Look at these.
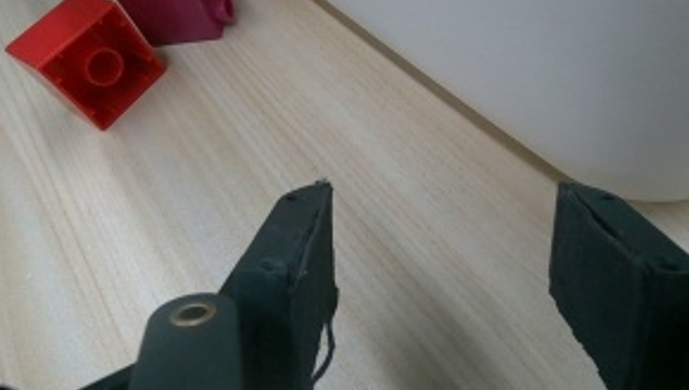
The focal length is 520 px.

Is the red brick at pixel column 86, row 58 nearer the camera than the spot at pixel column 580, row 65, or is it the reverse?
spot at pixel column 580, row 65
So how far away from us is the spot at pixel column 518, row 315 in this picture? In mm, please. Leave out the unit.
123
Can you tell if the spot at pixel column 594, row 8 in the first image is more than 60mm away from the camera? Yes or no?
Yes.
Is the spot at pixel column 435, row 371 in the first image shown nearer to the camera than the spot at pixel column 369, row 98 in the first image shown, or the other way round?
spot at pixel column 435, row 371 in the first image shown
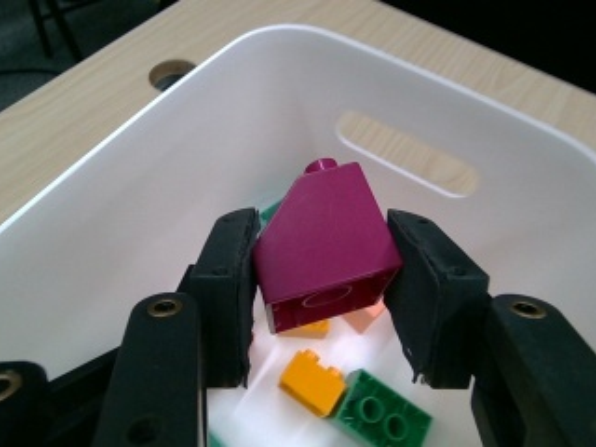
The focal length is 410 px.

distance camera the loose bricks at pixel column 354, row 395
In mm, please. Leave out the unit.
225
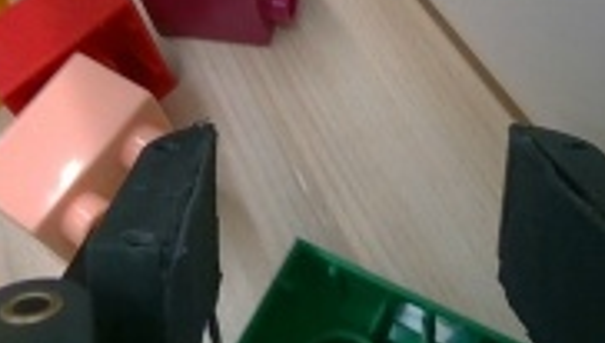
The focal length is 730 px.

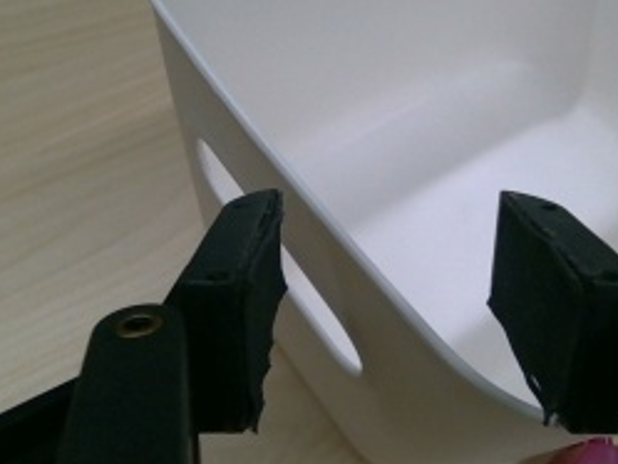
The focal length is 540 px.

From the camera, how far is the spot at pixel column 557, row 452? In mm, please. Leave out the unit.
224
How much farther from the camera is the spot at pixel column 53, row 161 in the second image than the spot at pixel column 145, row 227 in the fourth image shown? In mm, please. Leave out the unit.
55
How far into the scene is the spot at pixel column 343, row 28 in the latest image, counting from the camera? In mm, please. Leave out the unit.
256
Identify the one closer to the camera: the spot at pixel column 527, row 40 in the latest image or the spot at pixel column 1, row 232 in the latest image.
spot at pixel column 1, row 232 in the latest image
